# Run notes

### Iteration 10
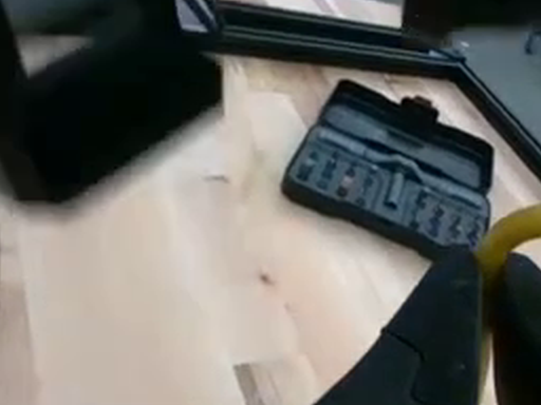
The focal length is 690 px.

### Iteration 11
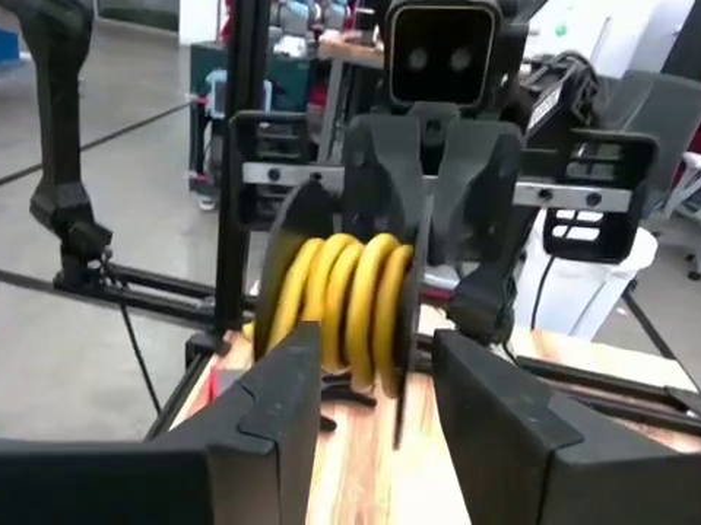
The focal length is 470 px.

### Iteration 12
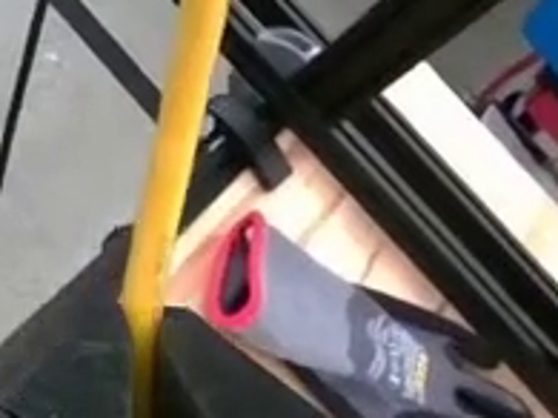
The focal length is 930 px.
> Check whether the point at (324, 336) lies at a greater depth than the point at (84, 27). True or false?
False.
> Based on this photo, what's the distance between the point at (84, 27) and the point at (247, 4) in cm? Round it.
114
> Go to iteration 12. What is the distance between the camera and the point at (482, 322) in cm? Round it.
58
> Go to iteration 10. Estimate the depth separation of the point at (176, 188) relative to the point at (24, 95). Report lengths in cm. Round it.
40
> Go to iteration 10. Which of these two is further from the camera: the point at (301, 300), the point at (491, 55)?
point at (491, 55)
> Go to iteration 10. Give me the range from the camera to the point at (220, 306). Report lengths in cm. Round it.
40
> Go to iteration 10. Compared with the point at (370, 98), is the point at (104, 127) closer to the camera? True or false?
True.
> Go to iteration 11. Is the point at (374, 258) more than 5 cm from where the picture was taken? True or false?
True.
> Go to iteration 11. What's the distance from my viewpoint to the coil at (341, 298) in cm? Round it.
11
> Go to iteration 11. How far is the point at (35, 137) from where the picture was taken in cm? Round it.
315
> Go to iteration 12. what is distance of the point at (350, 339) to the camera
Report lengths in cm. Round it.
49
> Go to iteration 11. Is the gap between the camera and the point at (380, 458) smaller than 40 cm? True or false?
False.
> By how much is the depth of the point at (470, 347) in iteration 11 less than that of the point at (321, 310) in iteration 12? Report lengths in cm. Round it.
38
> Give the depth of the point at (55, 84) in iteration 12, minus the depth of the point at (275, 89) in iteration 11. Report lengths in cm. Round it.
-72
